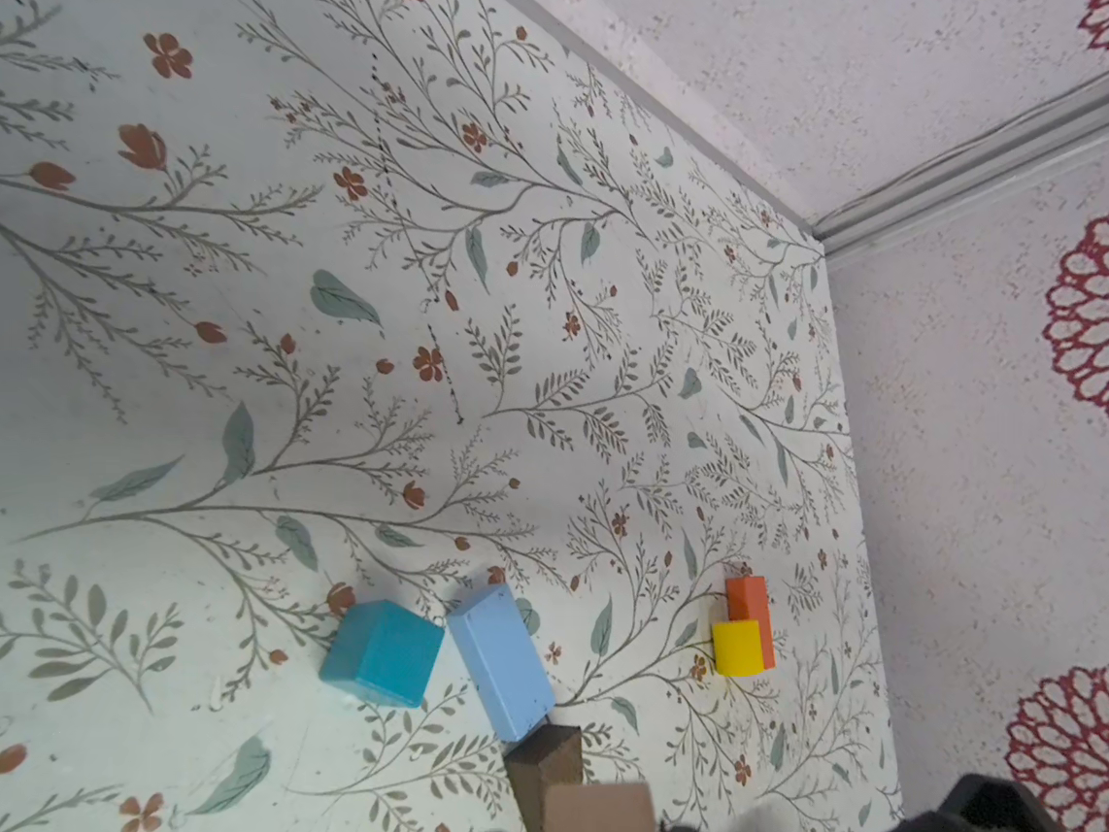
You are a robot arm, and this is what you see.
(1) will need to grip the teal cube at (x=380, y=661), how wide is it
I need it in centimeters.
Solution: 3.8 cm
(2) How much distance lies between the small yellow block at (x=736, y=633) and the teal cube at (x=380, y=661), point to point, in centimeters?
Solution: 25.3 cm
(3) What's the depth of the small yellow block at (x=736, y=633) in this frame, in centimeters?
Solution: 42.3 cm
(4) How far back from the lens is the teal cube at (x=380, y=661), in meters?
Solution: 0.237 m
